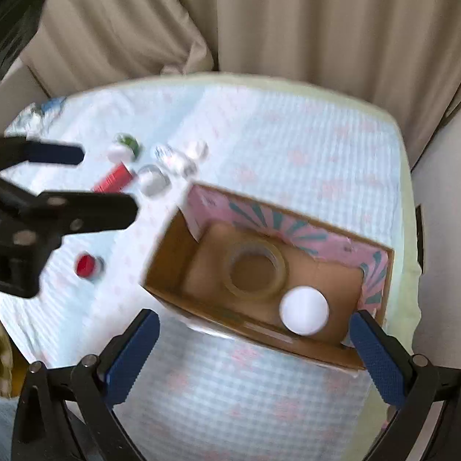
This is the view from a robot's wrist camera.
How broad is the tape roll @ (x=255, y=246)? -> 9.9 cm
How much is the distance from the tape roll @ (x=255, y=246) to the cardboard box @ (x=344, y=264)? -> 14.7 cm
